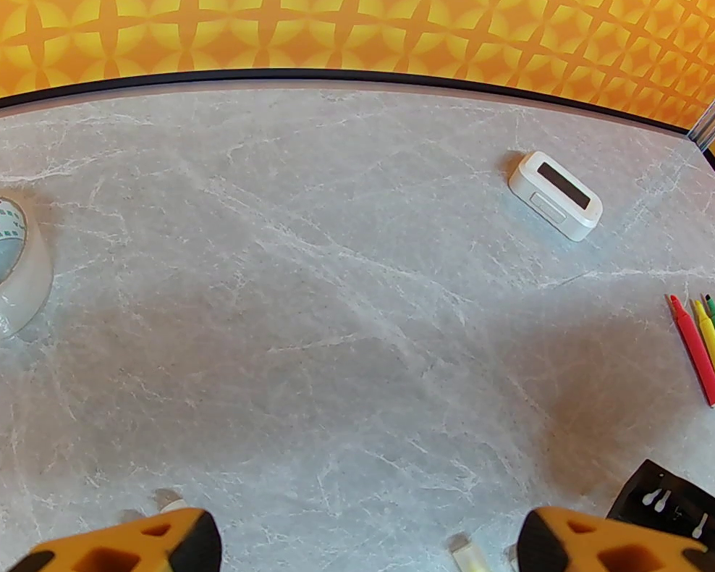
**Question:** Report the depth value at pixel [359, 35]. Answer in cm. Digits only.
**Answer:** 44.1

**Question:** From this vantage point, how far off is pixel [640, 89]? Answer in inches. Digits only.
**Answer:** 22.8

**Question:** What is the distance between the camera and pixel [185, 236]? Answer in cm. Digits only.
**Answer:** 32.0

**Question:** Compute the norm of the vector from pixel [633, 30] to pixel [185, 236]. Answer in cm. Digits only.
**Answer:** 58.4

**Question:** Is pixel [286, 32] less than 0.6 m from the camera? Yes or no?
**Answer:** yes

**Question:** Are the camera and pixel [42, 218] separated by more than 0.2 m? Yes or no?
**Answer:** yes

